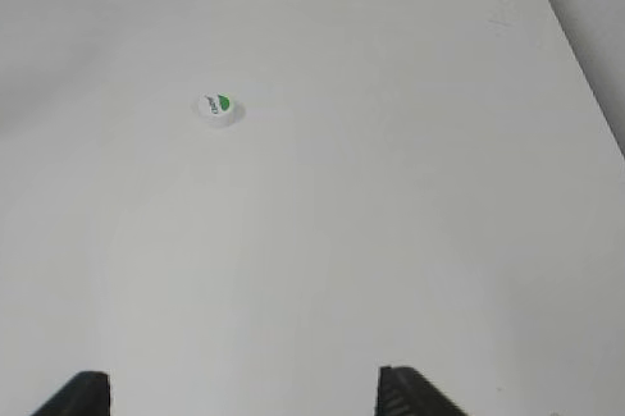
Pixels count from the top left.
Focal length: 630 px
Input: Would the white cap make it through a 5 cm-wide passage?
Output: yes
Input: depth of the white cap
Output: approximately 54.5 cm
